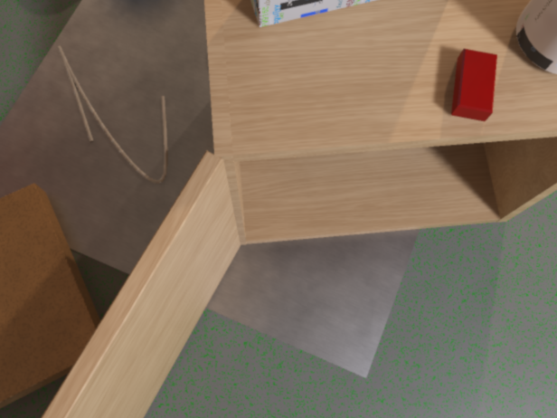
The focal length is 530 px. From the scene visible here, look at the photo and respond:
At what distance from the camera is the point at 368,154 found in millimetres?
682

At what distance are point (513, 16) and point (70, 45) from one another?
0.567m

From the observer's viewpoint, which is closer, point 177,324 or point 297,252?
point 177,324

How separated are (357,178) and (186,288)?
0.936 feet

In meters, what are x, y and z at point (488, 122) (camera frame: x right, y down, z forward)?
(0.159, -0.065, 0.400)

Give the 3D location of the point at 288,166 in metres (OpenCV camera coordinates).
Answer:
(0.013, -0.053, 0.674)

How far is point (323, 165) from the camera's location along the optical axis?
2.217ft

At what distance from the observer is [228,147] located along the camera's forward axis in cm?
38.9

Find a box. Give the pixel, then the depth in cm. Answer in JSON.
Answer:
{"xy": [1, 306], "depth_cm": 59.3}

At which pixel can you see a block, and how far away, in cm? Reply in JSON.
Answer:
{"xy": [474, 85], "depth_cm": 39.1}

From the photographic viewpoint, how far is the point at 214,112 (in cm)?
39.7

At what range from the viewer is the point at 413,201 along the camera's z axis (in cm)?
66.4

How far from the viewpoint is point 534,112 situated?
0.404m

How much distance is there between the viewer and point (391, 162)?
2.228 feet

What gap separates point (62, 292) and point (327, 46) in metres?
0.401

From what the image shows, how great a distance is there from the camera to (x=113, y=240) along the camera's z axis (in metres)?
0.655

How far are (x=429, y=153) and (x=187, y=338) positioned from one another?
37.8 cm
